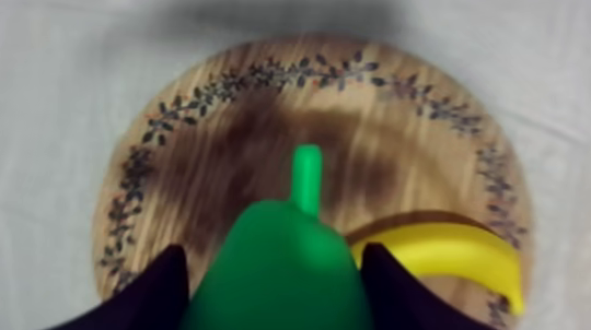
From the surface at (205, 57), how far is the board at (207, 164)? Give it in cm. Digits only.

6.9

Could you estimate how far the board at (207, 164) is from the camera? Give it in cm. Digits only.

26.8

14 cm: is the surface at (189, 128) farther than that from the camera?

Yes.

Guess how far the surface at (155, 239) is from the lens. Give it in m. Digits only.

0.274

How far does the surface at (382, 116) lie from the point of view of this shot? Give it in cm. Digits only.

25.9

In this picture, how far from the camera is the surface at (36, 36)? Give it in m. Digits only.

0.263

